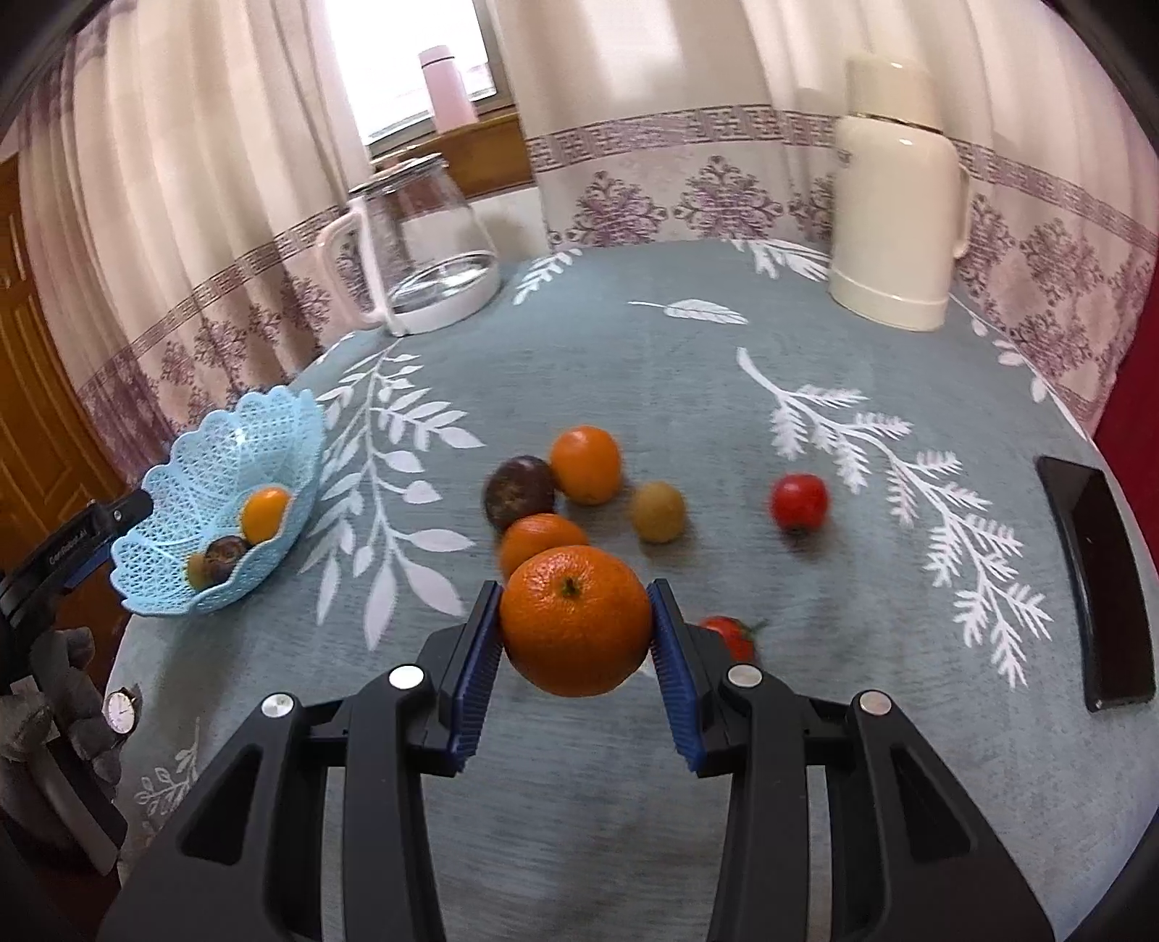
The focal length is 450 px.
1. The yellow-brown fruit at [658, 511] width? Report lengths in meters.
About 0.026 m.
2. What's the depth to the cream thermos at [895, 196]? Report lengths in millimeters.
About 230 mm.
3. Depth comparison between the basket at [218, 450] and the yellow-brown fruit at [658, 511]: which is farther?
The basket.
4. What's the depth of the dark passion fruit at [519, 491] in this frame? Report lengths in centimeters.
About 21.3 cm.
